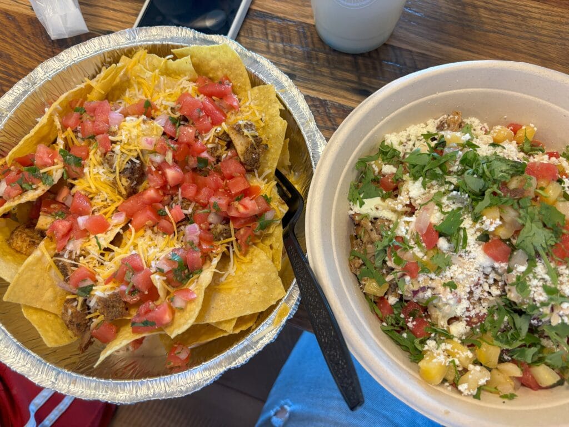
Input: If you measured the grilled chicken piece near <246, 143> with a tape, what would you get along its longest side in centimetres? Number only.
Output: 3.3
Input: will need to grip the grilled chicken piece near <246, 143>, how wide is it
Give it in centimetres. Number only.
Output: 1.9
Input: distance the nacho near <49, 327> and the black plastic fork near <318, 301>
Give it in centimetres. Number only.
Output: 17.8
